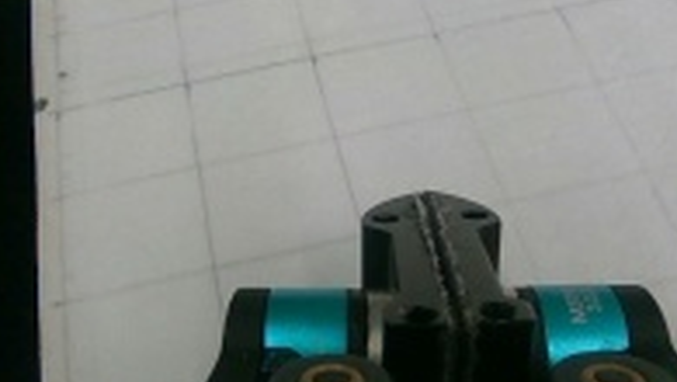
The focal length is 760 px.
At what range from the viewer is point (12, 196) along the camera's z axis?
0.207 m

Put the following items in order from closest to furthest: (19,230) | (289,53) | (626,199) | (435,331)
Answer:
(435,331) < (626,199) < (289,53) < (19,230)

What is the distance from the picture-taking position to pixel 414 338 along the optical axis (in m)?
0.071

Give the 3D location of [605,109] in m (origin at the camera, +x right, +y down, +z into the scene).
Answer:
(0.046, -0.014, 0.132)

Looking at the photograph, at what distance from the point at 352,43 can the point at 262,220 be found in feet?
0.136

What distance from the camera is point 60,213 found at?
12.6 centimetres

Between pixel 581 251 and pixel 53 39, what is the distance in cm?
10.6

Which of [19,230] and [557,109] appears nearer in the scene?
[557,109]

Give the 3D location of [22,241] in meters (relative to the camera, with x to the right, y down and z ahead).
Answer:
(-0.083, 0.013, 0.198)

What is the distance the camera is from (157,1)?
15.3 cm

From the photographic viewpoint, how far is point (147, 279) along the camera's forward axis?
0.118 meters

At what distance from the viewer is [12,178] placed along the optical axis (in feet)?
0.692

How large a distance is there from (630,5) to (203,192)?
3.47 inches

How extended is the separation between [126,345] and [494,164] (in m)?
0.065

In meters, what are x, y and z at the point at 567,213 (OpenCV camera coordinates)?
(0.037, 0.004, 0.120)

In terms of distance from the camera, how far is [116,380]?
0.109 m

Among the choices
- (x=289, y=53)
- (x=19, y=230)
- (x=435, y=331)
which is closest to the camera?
(x=435, y=331)

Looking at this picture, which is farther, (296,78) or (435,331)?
(296,78)

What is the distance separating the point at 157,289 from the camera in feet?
0.384

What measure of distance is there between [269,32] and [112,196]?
4.4 cm

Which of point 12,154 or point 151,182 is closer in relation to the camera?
point 151,182

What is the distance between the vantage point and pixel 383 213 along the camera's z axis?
0.092 m
